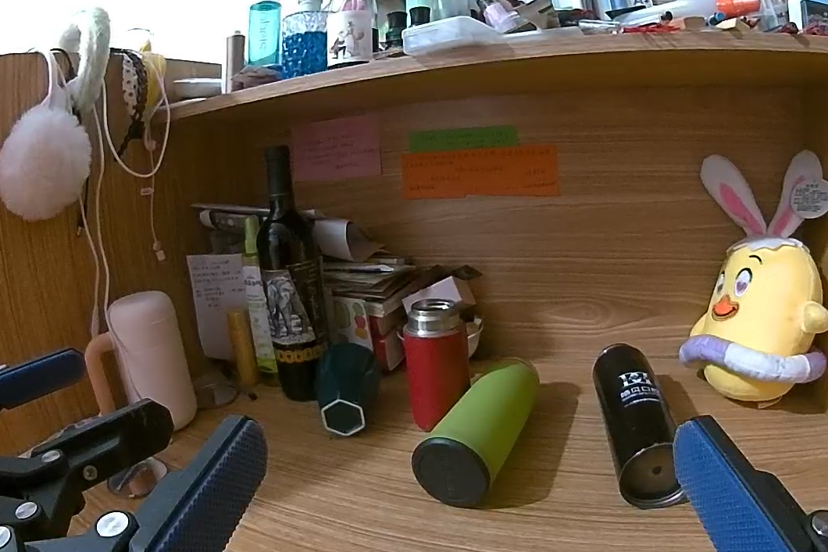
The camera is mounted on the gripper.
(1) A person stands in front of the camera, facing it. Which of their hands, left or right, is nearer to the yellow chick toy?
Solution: left
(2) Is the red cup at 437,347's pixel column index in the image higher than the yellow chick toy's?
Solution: no
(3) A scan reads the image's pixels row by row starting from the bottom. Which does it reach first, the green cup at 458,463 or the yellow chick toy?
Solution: the green cup
